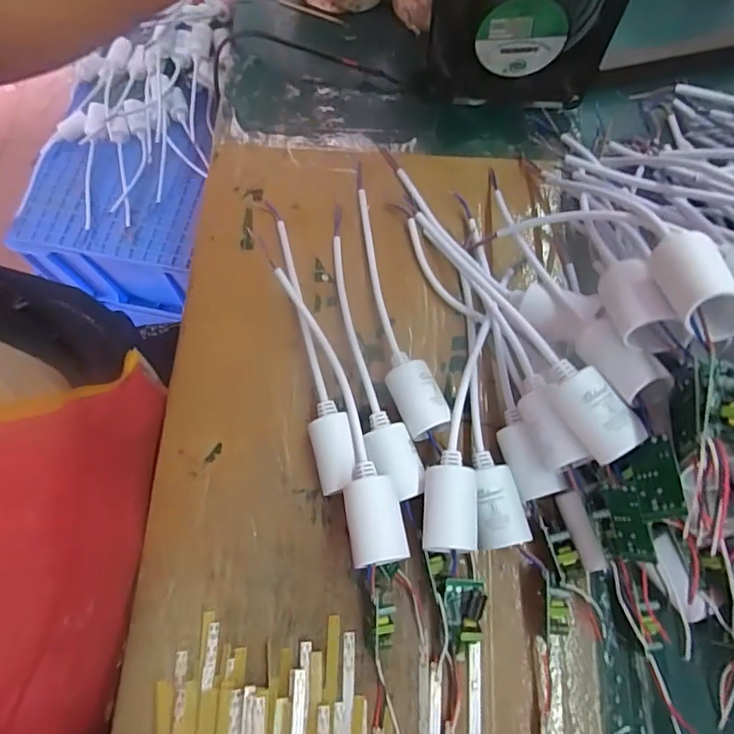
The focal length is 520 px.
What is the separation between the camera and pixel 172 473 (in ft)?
1.048

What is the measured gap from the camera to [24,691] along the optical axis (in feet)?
0.801

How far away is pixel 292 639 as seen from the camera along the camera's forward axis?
0.290m

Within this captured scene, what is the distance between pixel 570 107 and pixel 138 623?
45.6 cm

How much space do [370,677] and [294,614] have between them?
0.053 metres

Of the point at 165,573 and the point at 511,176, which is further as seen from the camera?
the point at 511,176

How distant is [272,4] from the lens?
44.2 cm

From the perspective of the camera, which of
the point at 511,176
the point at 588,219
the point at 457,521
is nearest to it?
the point at 457,521

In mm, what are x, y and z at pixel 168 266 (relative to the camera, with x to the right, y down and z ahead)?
(-268, -136, 704)

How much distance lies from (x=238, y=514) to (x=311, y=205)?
220mm

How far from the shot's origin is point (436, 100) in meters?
0.404

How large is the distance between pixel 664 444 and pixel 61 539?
289mm

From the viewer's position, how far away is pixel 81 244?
719mm

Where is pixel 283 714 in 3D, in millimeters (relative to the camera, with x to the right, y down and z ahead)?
(-43, 180, 271)

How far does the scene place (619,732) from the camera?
0.909 feet

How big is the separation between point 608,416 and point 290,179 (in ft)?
0.896

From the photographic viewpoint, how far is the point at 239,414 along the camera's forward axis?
0.331 meters

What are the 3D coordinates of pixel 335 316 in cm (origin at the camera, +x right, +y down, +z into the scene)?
(-2.1, -3.4, 35.1)

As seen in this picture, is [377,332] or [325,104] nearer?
[377,332]

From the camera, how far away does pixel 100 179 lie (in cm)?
74.1

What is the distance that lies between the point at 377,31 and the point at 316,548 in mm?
406

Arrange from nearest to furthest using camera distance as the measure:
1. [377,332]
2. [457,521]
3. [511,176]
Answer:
1. [457,521]
2. [377,332]
3. [511,176]

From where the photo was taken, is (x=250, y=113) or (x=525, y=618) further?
(x=250, y=113)
